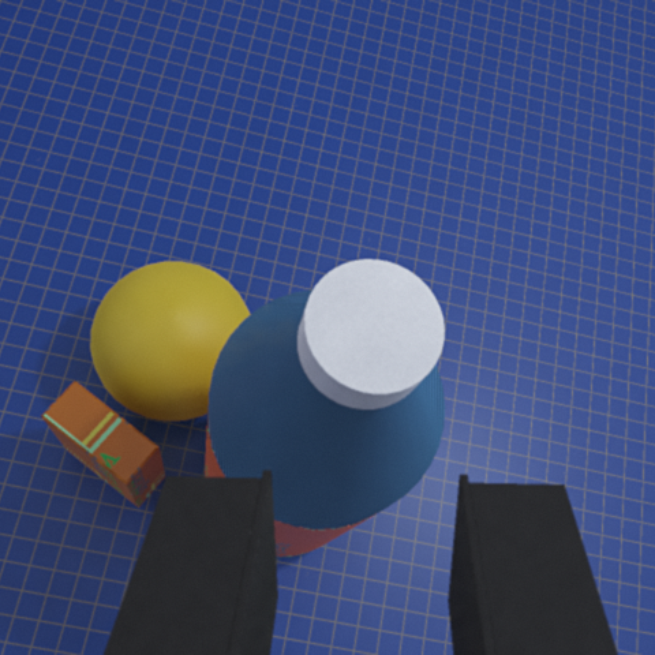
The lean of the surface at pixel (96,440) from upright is 90°.
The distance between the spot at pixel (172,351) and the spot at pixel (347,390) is 15.3cm.
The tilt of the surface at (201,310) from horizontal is 21°.
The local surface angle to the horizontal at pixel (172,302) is 9°.
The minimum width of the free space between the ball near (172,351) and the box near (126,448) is 0.8cm.
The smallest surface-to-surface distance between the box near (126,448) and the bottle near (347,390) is 1.7cm.
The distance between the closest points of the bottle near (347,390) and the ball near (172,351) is 0.5cm.
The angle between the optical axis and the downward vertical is 22°.
